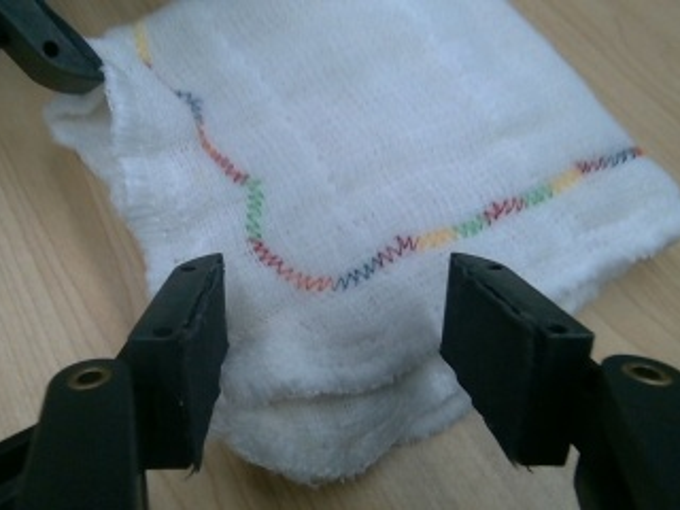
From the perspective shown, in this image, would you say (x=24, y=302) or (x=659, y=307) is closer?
(x=24, y=302)

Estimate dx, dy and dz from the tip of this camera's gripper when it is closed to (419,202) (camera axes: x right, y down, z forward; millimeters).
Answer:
(22, -20, 9)

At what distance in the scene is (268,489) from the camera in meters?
0.107

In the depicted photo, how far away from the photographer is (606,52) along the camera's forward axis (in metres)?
0.201

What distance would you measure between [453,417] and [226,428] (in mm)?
62

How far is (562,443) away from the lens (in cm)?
7.2

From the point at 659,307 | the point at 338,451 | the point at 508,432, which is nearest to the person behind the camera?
the point at 508,432

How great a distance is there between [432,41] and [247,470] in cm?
12.6

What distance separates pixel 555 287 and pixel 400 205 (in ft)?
0.134

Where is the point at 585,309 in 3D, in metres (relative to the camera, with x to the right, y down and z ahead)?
(0.073, 0.016, 0.145)

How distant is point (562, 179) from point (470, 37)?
0.050 meters

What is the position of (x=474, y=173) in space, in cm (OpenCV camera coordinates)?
(3.6, -2.2, 12.8)

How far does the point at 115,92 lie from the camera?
0.100m

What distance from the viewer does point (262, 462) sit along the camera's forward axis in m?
0.086

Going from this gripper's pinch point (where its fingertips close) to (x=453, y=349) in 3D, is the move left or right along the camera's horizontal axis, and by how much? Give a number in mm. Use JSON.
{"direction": "right", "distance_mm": 23}

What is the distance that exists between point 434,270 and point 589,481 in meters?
0.048

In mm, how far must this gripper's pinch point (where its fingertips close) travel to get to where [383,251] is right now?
15

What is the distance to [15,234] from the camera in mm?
121

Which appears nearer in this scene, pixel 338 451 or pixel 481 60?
pixel 338 451

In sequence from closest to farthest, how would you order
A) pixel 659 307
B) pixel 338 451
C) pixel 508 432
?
pixel 508 432 < pixel 338 451 < pixel 659 307

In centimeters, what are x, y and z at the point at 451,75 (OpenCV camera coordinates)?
(3.1, -5.1, 13.4)

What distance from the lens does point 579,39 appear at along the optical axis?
0.201 metres

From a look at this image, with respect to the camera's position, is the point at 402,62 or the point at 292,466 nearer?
the point at 292,466

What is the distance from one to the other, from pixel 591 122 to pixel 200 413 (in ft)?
0.441

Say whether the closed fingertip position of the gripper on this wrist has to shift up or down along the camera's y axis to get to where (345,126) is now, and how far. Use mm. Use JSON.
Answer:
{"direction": "up", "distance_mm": 41}

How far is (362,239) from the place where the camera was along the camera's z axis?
11.7cm

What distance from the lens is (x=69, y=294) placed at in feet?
0.383
